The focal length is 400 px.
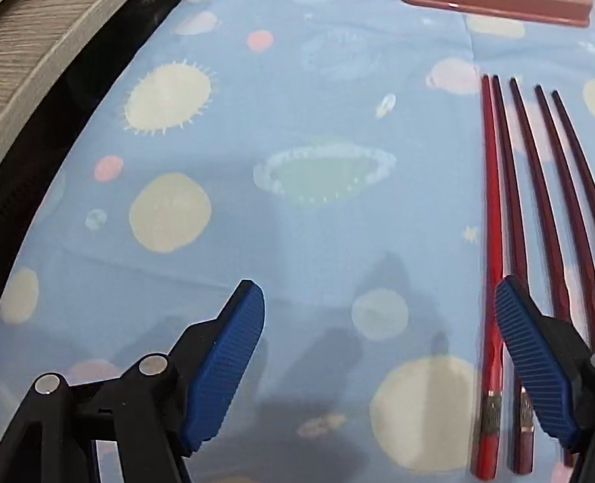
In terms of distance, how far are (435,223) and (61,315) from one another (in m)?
0.202

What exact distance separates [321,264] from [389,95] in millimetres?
118

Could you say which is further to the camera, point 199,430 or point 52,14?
point 52,14

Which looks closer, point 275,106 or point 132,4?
point 275,106

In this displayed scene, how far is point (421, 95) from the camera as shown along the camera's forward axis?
0.229m

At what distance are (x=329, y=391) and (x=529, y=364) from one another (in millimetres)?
96

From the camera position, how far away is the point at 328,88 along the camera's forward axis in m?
0.238

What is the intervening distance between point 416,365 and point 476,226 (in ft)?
0.251

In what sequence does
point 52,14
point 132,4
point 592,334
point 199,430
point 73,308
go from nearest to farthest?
point 199,430 → point 592,334 → point 73,308 → point 52,14 → point 132,4

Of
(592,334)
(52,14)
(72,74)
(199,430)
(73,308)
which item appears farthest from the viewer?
(72,74)

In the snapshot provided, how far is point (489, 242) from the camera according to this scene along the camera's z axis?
180 millimetres

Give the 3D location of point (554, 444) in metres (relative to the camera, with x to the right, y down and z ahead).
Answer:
(0.104, 0.096, 0.134)

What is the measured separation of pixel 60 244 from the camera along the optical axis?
0.207 m

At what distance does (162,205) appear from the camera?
8.31 inches

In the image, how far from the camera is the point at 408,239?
0.616ft

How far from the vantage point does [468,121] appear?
21.7 cm

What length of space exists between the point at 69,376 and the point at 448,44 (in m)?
0.317

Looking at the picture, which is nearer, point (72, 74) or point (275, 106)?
point (275, 106)

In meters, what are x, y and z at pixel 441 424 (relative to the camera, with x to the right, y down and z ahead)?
(0.055, 0.079, 0.148)

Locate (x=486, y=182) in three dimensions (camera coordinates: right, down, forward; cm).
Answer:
(10.0, -3.0, 19.7)

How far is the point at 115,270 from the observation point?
0.197 metres

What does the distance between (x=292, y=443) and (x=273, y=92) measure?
7.78 inches

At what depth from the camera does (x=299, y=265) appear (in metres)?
0.189
